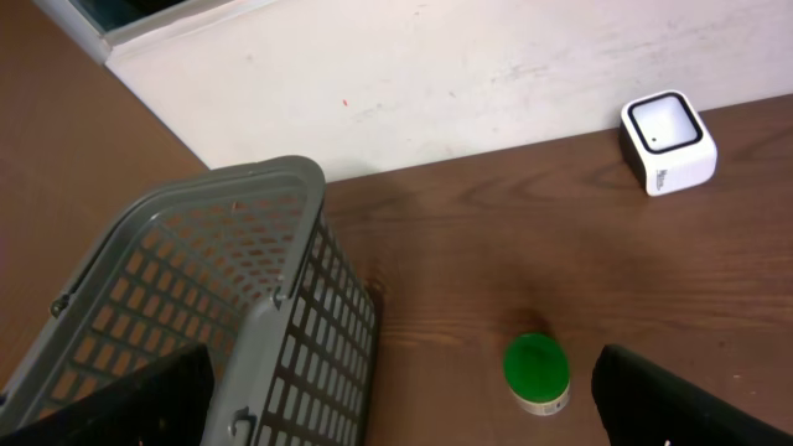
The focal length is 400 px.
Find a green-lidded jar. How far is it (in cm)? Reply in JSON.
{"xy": [535, 359], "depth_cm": 41.6}
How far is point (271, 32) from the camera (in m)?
0.589
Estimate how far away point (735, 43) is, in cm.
53.5
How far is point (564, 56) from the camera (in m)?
0.571
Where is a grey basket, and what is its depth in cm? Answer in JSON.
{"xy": [216, 268], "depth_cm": 57.8}
